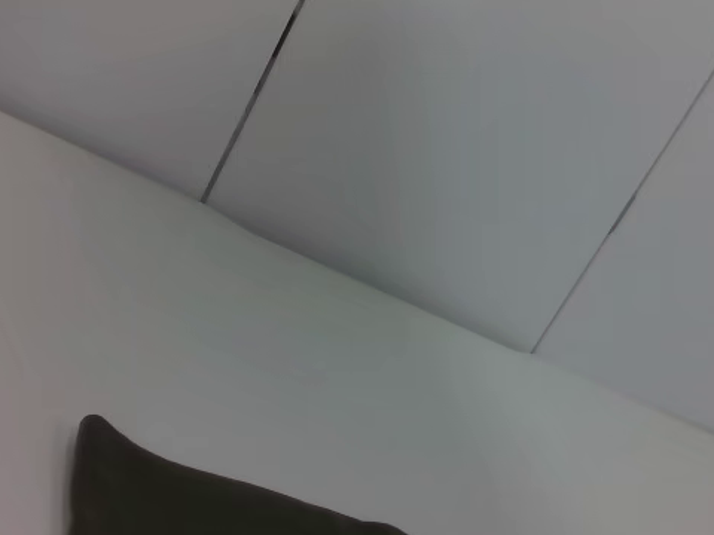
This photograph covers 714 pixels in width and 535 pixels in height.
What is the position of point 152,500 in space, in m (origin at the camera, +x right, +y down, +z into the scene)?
(-0.088, 0.100, 0.387)

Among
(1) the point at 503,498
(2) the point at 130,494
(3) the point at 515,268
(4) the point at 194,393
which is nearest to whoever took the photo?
(2) the point at 130,494

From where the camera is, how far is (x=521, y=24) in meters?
0.831

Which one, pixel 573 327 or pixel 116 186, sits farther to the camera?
pixel 573 327

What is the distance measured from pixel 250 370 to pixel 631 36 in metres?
0.511

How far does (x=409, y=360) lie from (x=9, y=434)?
414 mm

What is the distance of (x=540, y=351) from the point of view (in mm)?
972

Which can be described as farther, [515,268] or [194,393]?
[515,268]

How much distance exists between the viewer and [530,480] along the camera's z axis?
0.651 metres

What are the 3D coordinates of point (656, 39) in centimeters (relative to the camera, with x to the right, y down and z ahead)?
(27.6, -21.1, 86.0)

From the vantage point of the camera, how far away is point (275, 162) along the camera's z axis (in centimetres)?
84.2

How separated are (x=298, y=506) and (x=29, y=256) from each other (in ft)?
0.787

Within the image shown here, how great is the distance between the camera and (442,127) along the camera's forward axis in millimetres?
855

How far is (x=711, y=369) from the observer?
40.37 inches

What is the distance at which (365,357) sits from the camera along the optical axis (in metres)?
0.702

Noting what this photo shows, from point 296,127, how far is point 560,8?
259mm

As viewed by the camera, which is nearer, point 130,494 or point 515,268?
point 130,494

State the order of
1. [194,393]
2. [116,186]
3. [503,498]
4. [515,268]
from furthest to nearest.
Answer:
[515,268], [116,186], [503,498], [194,393]

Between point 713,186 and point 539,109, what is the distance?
0.684ft

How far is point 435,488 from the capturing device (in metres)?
0.556

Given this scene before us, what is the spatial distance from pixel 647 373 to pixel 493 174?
1.004ft

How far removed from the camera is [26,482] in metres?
0.362

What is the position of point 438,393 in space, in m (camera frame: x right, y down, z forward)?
(0.064, 0.099, 0.715)
